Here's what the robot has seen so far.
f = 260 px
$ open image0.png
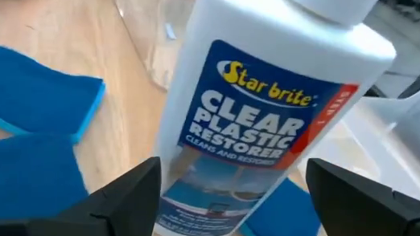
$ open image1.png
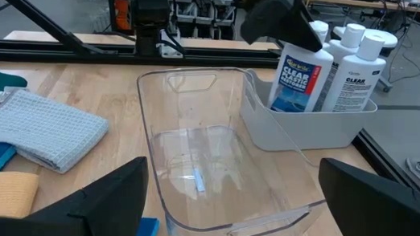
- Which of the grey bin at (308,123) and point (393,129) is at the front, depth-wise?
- The grey bin at (308,123)
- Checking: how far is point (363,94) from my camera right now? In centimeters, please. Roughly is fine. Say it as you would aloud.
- Thirty-nine centimetres
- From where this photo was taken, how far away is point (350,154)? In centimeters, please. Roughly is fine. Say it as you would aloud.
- Forty-four centimetres
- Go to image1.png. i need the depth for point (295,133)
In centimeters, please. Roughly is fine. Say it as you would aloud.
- Forty-one centimetres
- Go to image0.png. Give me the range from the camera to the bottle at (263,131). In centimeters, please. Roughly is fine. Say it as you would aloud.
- Ten centimetres
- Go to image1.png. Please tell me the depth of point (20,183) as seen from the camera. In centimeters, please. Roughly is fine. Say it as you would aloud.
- Thirty centimetres
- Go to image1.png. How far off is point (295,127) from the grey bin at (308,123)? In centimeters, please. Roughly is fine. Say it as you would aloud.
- Two centimetres
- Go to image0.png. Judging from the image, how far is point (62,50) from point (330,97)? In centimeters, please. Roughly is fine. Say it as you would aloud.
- Twenty-seven centimetres
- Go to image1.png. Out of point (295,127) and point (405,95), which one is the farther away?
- Point (405,95)
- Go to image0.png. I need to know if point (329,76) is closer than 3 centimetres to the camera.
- Nope
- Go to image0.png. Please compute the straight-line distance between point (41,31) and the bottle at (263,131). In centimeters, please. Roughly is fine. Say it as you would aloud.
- Twenty-nine centimetres
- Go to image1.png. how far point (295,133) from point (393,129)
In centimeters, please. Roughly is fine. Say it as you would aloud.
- Two hundred fourteen centimetres
